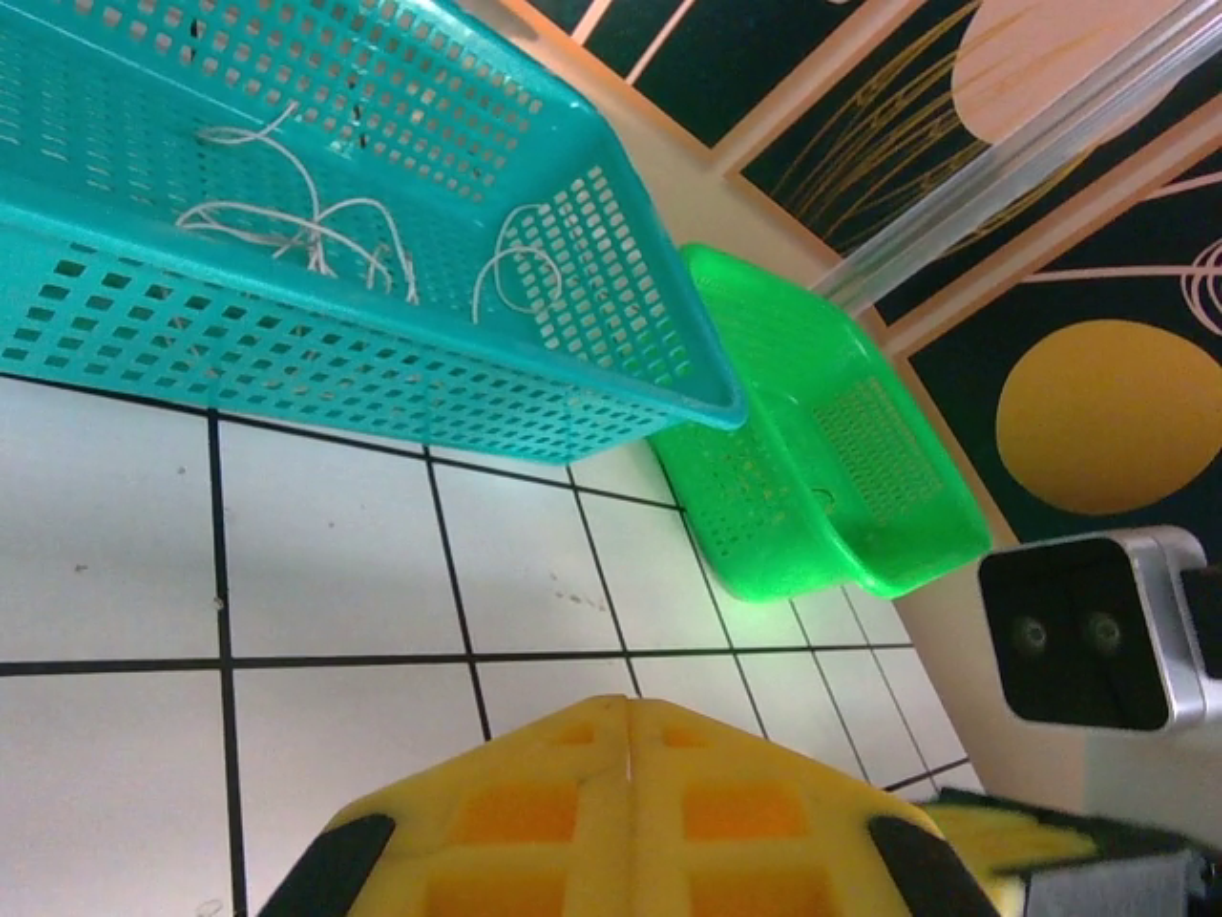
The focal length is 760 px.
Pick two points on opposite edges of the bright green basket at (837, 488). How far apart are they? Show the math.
Real size ≈ 24.8 cm
Edge pixels: (686, 247), (875, 592)
Size in pixels = √((875 − 686)² + (592 − 247)²) = 393 px
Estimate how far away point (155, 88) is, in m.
0.354
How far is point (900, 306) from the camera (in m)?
0.812
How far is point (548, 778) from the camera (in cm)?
7.1
